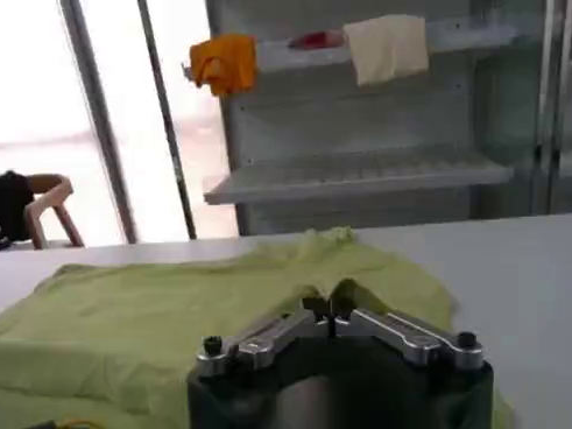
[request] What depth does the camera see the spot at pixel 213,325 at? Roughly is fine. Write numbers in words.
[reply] three hundred ninety-eight millimetres
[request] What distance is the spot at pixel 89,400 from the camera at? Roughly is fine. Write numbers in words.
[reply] three hundred twenty millimetres
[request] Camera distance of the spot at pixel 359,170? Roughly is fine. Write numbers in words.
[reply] one thousand two hundred eleven millimetres
